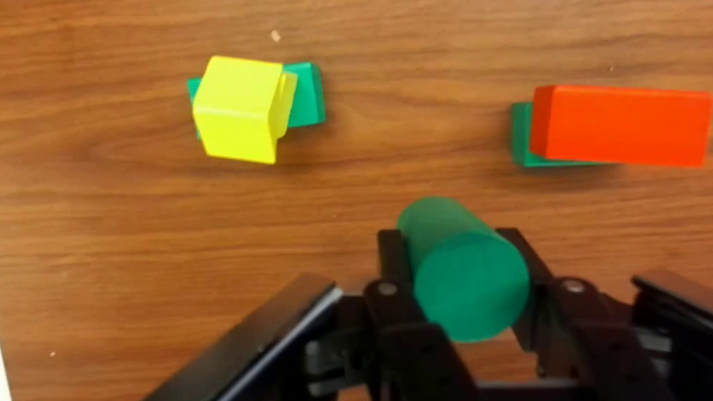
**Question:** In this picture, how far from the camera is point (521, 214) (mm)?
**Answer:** 280 mm

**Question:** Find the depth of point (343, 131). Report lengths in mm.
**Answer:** 282 mm

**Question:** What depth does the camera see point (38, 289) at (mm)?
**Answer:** 316 mm

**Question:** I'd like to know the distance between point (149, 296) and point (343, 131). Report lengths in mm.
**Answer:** 150 mm

